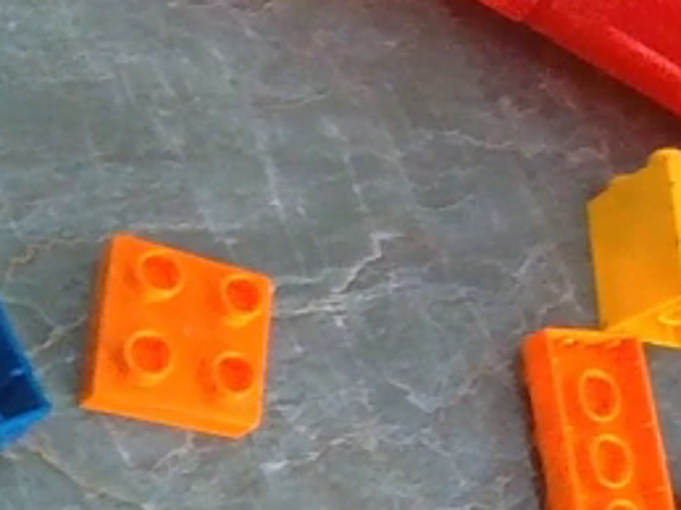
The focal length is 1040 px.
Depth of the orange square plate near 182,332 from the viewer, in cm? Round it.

20

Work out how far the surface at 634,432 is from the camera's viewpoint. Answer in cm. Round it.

25

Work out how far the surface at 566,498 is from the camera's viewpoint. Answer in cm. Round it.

23

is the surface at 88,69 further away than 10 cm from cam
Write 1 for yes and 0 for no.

1

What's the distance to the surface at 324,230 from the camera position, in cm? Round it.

23

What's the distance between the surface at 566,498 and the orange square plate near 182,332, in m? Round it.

0.09

